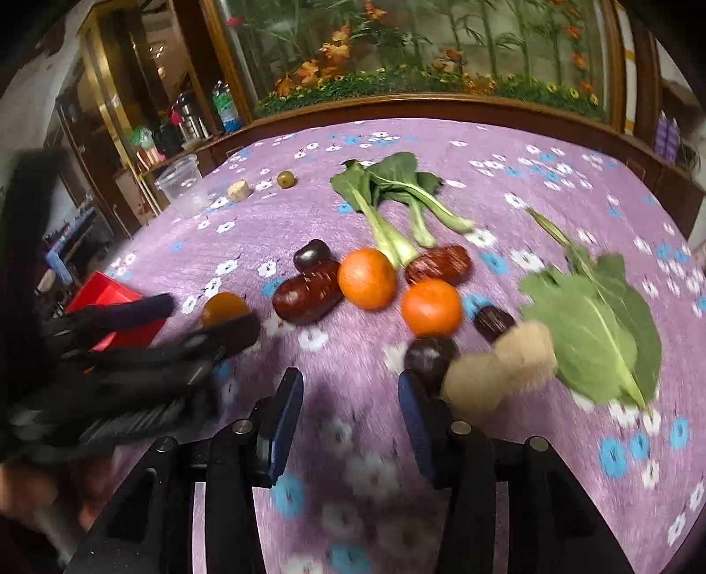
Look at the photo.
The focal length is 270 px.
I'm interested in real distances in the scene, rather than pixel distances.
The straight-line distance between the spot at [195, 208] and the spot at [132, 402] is 14.9 inches.
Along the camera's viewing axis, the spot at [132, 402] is 2.5 inches out.
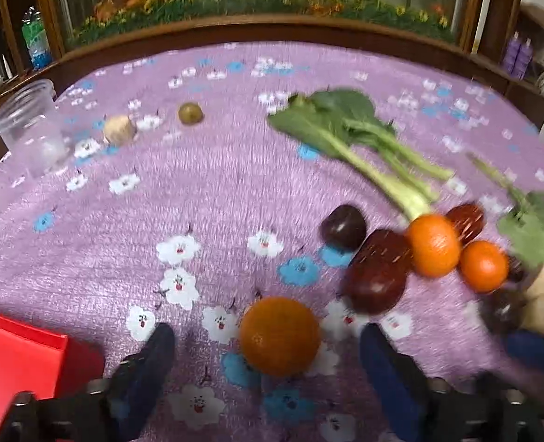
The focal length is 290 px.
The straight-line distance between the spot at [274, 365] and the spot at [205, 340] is 1.7 inches.
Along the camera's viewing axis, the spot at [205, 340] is 5.1 inches out.
